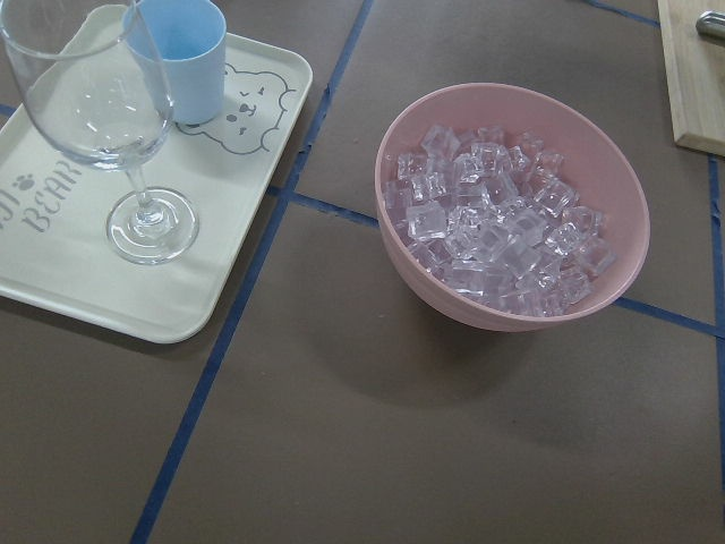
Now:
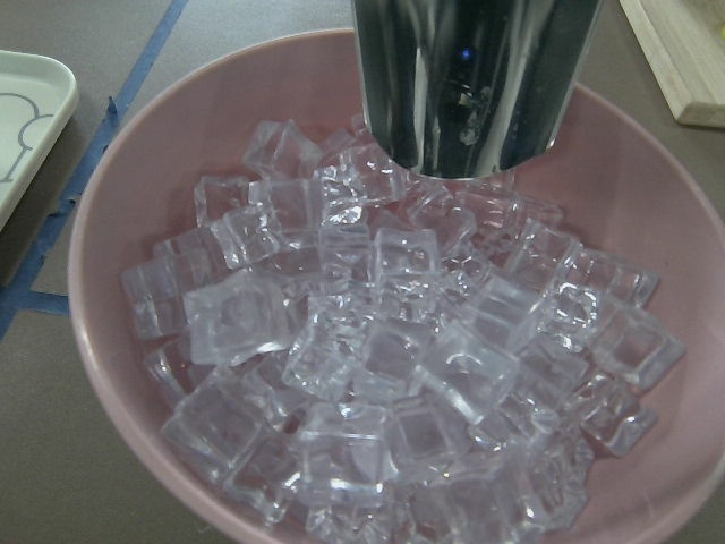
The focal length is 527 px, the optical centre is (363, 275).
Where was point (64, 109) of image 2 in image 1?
[307, 90]
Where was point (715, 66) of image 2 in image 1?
[711, 108]
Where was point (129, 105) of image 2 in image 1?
[337, 89]
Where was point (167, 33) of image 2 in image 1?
[355, 38]
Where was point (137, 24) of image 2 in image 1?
[337, 29]
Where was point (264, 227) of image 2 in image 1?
[436, 183]
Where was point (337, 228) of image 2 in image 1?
[464, 185]
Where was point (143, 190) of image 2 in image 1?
[386, 156]
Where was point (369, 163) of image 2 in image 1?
[483, 154]
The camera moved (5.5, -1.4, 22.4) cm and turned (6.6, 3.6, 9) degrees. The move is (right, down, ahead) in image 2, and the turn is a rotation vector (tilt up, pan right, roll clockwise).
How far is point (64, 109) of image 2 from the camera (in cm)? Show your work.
Match in image 1: (307, 90)
Lens distortion: small
Corrected for the turn = (307, 90) rotated by (-6.6, -3.6, -9) degrees = (253, 167)
Parallax in x = 253 - 64 = 189 px
Pixels from centre = 253 - 363 = -110 px
Depth = (focal length * move right - pixels from centre * move ahead) / parallax = (527 * 5.5 - (-110) * 22.4) / 189 = (2898.5 - (-2464)) / 189 = 5362.5 / 189 = 28.4 cm
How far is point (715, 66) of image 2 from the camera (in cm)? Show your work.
Match in image 1: (711, 108)
Lens distortion: small
Corrected for the turn = (711, 108) rotated by (-6.6, -3.6, -9) degrees = (632, 132)
Parallax in x = 632 - 715 = -83 px
Pixels from centre = 632 - 363 = 269 px
Depth = (focal length * move right - pixels from centre * move ahead) / parallax = (527 * 5.5 - 269 * 22.4) / (-83) = (2898.5 - 6025.6) / (-83) = -3127.1 / (-83) = 37.7 cm
